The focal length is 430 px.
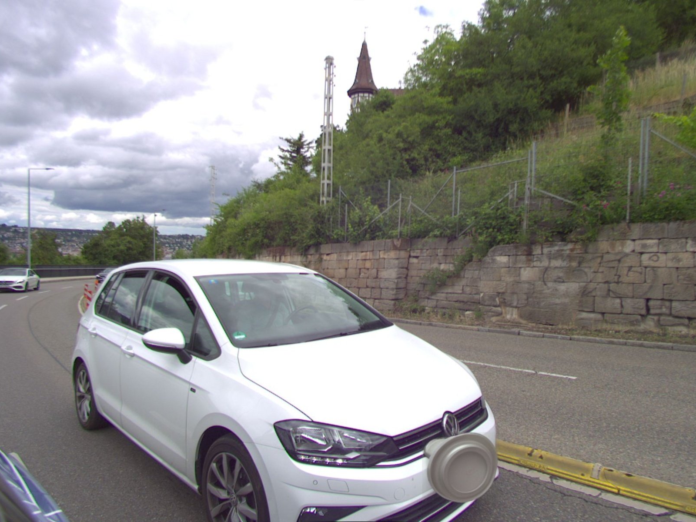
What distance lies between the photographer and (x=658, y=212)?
8.37 metres

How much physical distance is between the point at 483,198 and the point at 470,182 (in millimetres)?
2718

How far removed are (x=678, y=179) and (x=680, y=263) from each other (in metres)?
1.84

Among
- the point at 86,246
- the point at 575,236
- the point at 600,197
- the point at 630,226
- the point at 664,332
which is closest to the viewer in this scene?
the point at 664,332

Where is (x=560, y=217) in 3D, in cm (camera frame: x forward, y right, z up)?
(1006, 501, 100)

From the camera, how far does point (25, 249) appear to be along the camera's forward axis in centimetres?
5027

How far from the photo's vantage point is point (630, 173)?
1043 centimetres

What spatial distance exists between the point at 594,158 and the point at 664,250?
2735 millimetres

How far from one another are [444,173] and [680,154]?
9.38 metres

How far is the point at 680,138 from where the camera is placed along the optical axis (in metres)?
8.73

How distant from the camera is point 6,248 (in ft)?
140

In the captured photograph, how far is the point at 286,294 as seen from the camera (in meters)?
4.38

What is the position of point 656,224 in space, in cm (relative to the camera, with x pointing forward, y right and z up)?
(822, 599, 70)

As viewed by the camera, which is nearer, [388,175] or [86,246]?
[388,175]

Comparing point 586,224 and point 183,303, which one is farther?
point 586,224

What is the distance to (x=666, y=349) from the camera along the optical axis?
7.59 meters

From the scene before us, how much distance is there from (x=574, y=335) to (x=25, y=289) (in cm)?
3031

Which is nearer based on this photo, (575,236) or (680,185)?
(680,185)

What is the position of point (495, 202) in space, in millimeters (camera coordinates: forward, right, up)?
(10977, 3768, 1451)

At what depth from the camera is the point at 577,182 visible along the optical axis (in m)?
10.0

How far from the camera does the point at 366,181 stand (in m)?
16.5

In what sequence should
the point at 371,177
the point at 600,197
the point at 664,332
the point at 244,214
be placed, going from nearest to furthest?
the point at 664,332 → the point at 600,197 → the point at 371,177 → the point at 244,214

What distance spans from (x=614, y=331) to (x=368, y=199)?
27.4ft
